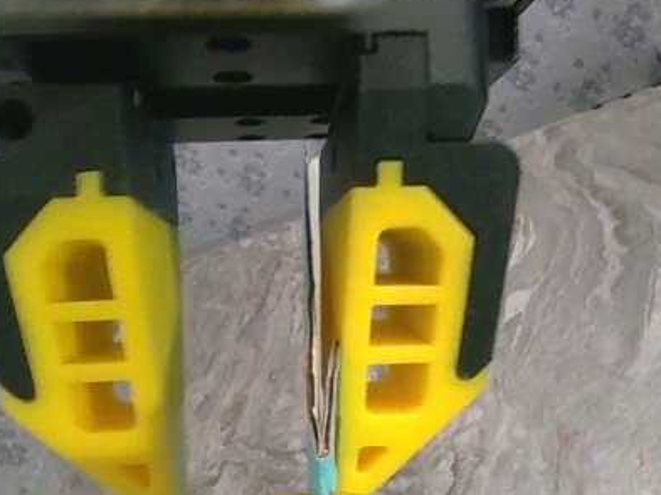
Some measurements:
Q: Depth estimate for point (243, 443), please. (in meters)
A: approx. 0.585m
Q: How far does point (497, 9) lie from the point of view of this shot in meters?
A: approx. 0.116m
Q: Say the depth of point (59, 287). (in meters)
A: approx. 0.101m
Q: How far away does point (273, 329) sit from the point where this was shot in meters?
A: approx. 0.679m
Q: Point (646, 218) is less than 1m from camera, true? Reply YES or NO.
A: YES
